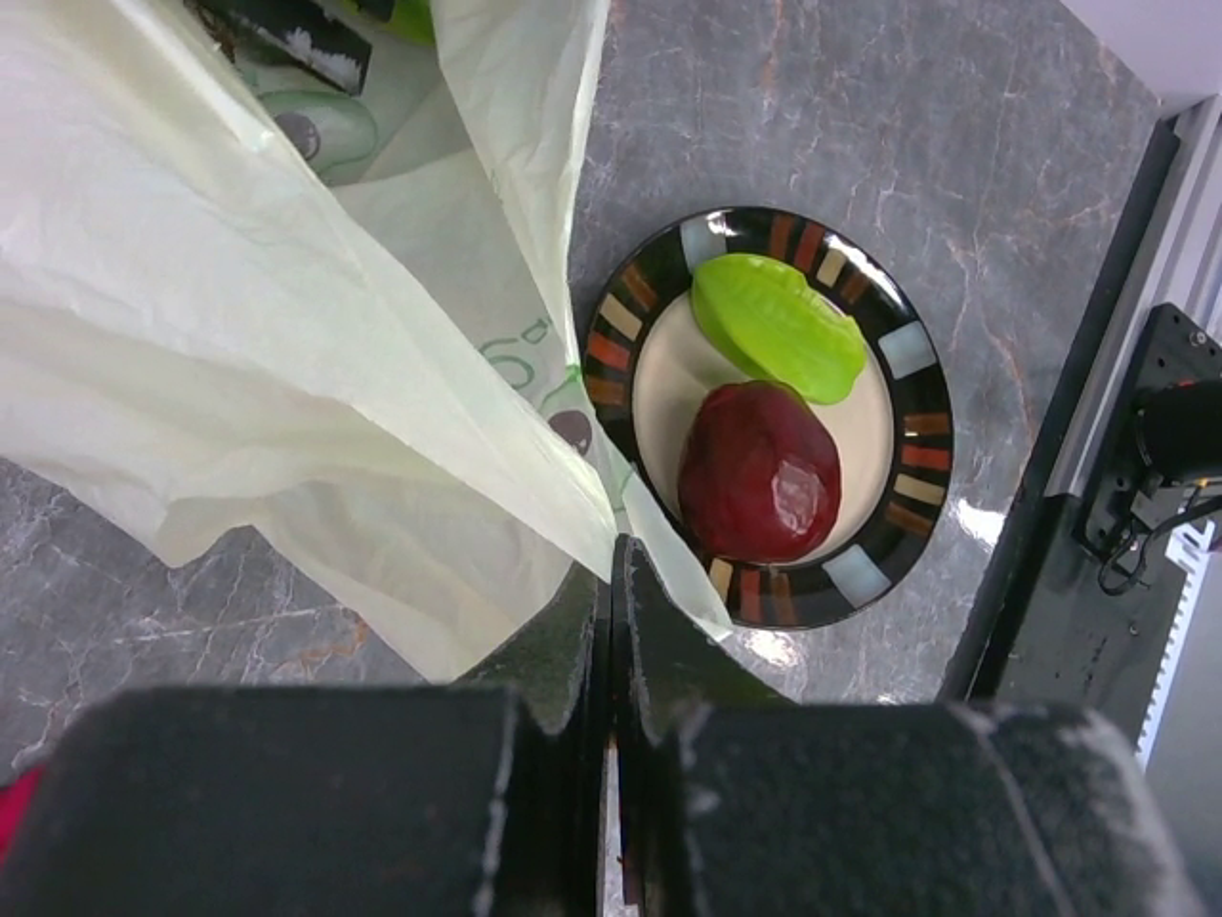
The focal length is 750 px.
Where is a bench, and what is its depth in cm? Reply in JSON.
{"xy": [860, 115], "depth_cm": 47.0}
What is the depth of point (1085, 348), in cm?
51.3
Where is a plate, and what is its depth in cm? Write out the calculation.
Location: (902, 354)
Endpoints: (663, 229), (901, 577)
Apparent span = sqrt((901 - 663)^2 + (577 - 229)^2) = 422 px
Physical span ≈ 22.3 cm
Distance = focal length * physical span / apparent span = 750 * 22.3 / 422 = 39.6 cm
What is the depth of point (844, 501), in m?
0.410
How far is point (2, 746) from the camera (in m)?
0.284
